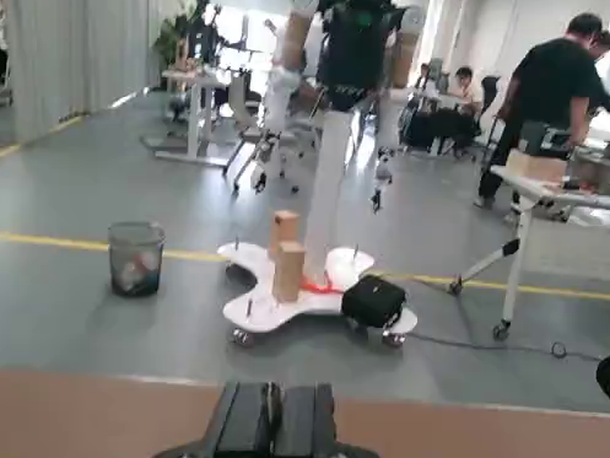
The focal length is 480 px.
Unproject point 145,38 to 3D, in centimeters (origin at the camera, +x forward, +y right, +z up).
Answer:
(748.3, -245.6, 292.2)

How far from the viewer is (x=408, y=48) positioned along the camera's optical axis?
6.294 ft

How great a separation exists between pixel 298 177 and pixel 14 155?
7.856 feet

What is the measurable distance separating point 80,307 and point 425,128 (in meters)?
5.68

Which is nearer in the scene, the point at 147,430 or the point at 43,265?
the point at 147,430

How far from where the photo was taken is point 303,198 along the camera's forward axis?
3968 millimetres

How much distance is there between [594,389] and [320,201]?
144.0 cm

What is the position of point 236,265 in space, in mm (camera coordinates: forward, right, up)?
(2603, -376, -204)

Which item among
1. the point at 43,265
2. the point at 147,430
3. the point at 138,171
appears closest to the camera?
the point at 147,430

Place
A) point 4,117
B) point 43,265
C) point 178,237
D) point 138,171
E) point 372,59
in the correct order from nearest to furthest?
point 372,59 < point 43,265 < point 178,237 < point 138,171 < point 4,117

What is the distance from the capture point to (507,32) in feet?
22.21

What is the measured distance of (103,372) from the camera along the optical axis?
64.74 inches

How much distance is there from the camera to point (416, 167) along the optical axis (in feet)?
19.28

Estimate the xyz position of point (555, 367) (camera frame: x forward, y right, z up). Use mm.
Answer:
(2108, 1142, -633)

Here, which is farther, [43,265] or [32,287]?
[43,265]

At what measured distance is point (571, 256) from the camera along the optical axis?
7.540ft

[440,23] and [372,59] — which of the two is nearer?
[372,59]

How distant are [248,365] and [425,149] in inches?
222.30

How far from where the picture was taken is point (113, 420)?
500mm

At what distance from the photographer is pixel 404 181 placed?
5.09 metres

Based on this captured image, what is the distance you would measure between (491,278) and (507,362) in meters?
0.97

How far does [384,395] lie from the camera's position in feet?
5.76

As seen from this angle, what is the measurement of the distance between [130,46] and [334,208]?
19.297ft
